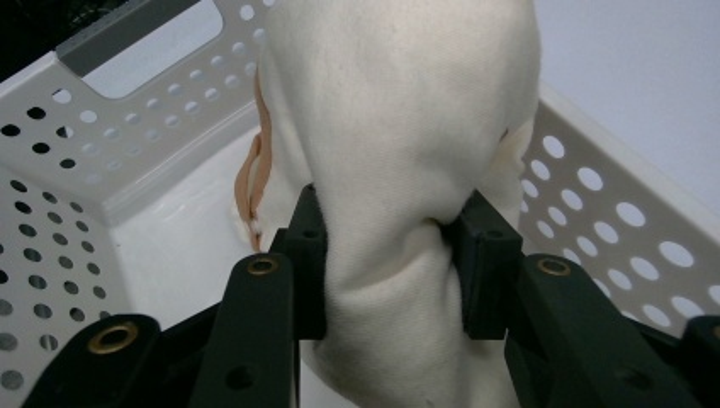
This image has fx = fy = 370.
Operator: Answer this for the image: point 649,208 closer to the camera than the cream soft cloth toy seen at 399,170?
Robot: no
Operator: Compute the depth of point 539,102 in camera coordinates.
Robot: about 115 mm
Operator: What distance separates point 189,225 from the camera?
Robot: about 221 mm
